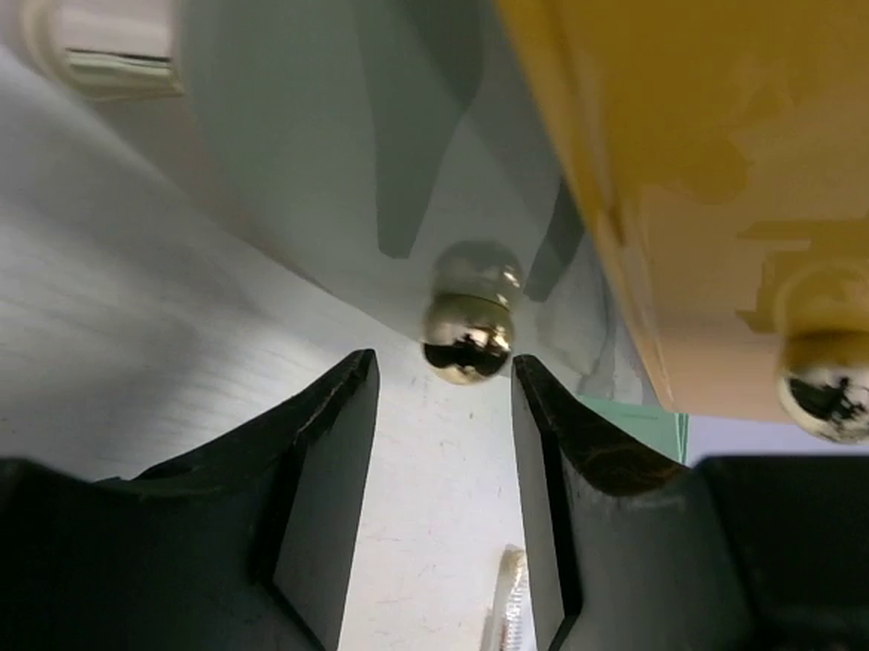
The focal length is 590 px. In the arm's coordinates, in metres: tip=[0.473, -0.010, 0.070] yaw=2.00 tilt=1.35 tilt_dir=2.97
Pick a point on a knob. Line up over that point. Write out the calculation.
Knob: at (847, 384)
Spot straight below the gripper: (443, 365)
Gap right in the picture ≈ -0.018 m, after correcting for the viewing angle (in raw pixels, the point is right of the landing spot)
Gap up in the picture ≈ -0.001 m
Picture right, in the arm's axes = (cos(yaw), sin(yaw)) = (cos(2.00), sin(2.00)) = (-0.416, 0.909)
Picture up, in the arm's axes = (-sin(yaw), cos(yaw)) = (-0.909, -0.416)
Move = gap right · picture right + gap up · picture up = -0.018 · (-0.416, 0.909) + (-0.001) · (-0.909, -0.416) = (0.008, -0.016) m
Target = tip + move = (0.473, -0.010) + (0.008, -0.016) = (0.481, -0.026) m
Length of the move = √(0.008² + (-0.016)²) = 0.018 m
Lined up to begin with (within 0.02 m)? 0.018 < 0.02, so yes
